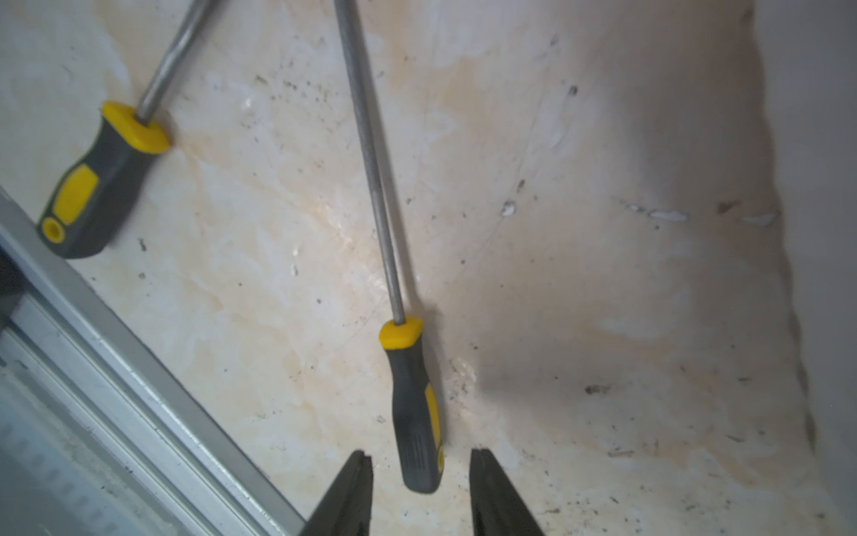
side shift to align with the shaft seen at (355, 62):
2 cm left
fingertip plane to the shaft seen at (355, 62):
4 cm
